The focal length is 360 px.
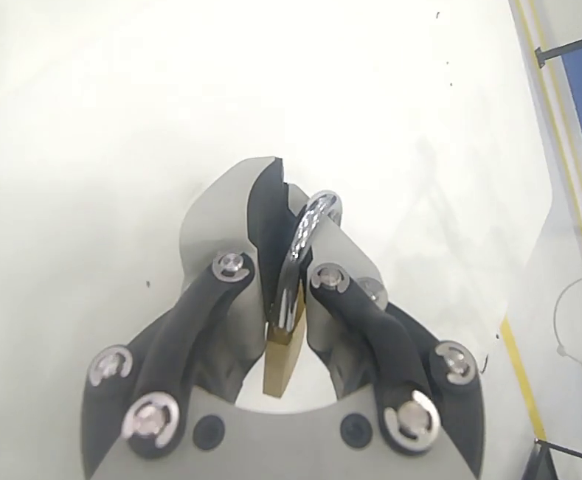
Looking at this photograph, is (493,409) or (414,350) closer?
(414,350)

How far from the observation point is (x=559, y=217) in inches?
101.98

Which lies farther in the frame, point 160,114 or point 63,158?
point 160,114

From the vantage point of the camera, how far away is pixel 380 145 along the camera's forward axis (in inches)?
9.52

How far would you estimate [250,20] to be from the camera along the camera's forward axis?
170mm

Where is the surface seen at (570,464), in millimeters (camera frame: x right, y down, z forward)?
(1935, 1566, 2480)

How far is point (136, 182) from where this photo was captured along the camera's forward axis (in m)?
0.14

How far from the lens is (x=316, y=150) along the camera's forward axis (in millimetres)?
202

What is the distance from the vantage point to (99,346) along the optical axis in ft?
0.44

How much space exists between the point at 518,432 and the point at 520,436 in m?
0.05

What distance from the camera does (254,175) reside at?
4.51 inches

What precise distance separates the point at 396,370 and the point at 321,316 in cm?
2.5

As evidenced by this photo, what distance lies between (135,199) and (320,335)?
0.301 feet

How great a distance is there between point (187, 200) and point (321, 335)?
8.8cm

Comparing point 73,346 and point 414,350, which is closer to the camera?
point 414,350

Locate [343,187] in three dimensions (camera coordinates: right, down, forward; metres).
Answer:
(0.033, -0.033, 0.218)

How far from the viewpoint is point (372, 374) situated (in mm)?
75
